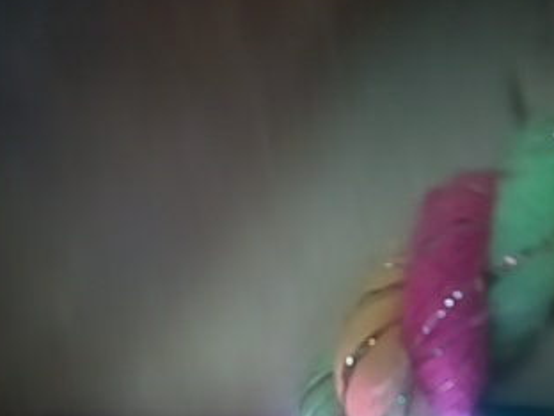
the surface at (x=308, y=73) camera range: 7.7 cm
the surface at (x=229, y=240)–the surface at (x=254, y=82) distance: 2.1 cm
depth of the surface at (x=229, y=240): 7.3 cm
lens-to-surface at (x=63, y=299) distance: 7.7 cm
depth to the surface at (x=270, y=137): 7.6 cm
